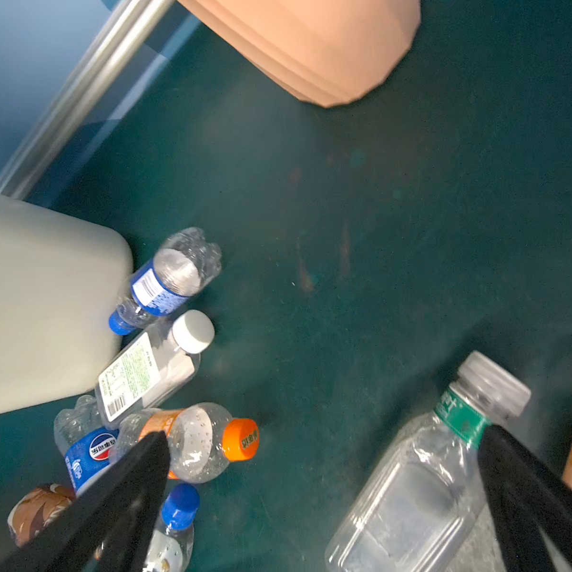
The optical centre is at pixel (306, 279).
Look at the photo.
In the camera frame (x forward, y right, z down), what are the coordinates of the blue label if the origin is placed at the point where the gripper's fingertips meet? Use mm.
(251, -229, 135)

